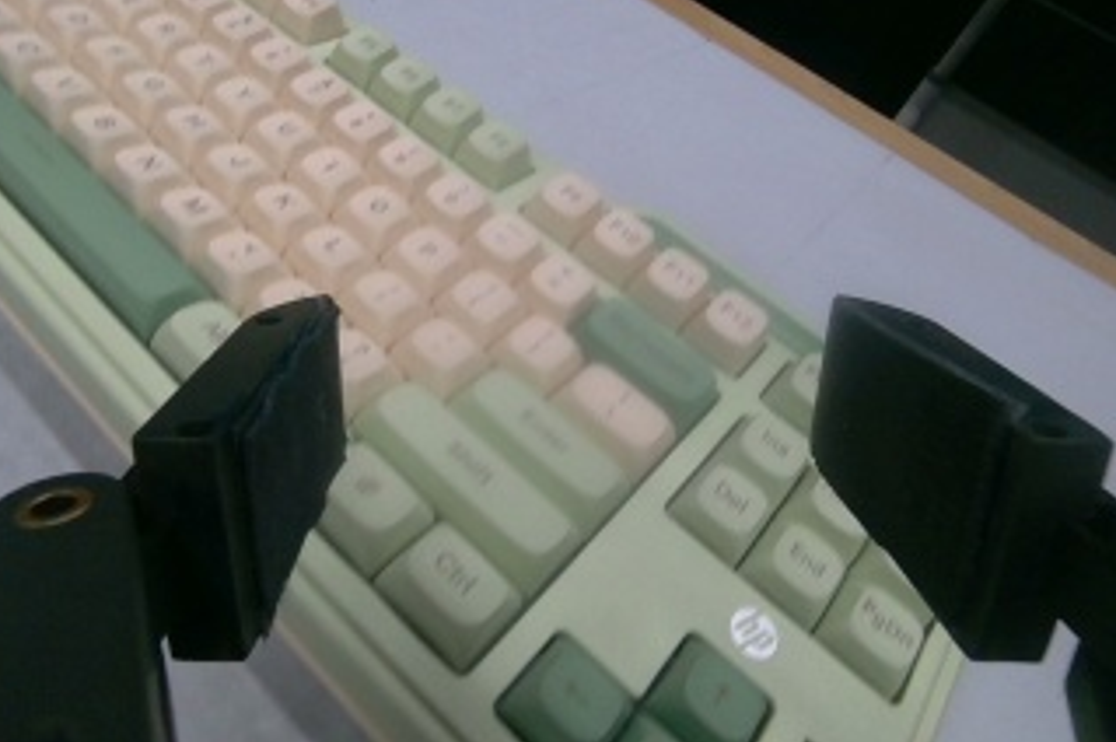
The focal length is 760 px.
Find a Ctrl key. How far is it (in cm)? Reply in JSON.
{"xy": [446, 589], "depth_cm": 13.5}
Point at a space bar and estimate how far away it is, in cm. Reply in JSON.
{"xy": [117, 253], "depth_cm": 16.6}
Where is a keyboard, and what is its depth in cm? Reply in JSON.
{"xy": [180, 152], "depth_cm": 19.7}
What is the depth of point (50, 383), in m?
0.171
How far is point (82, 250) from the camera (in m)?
0.168
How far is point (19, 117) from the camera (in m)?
0.186
